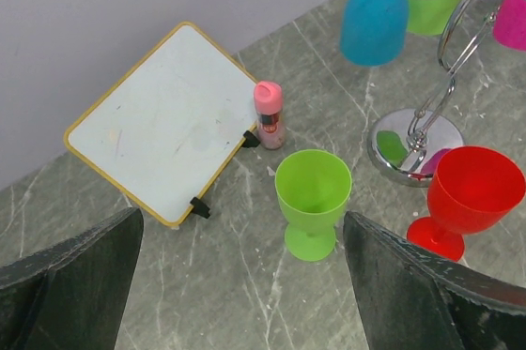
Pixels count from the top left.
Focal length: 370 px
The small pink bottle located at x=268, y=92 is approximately 4 centimeters in width.
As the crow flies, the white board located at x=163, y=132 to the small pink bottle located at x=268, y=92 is 17 centimeters.
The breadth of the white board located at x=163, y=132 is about 21 centimeters.
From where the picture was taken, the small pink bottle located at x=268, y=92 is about 53 centimeters away.
